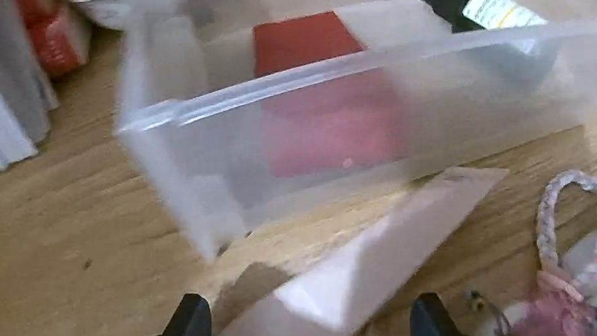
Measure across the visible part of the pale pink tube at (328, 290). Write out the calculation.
Physical size: about 2.8 cm
Endpoints: (311, 266), (356, 330)
Apparent size = sqrt((356 - 311)^2 + (330 - 266)^2) = 78 px
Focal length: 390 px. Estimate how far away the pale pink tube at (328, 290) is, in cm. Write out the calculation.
Depth = focal length * physical size / apparent size = 390 * 2.8 / 78 = 14.0 cm
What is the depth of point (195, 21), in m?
0.22
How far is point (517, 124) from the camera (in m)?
0.15
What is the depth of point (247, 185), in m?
0.12
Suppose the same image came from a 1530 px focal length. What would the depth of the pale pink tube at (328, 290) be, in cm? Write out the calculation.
Depth = focal length * physical size / apparent size = 1530 * 2.8 / 78 = 54.9 cm
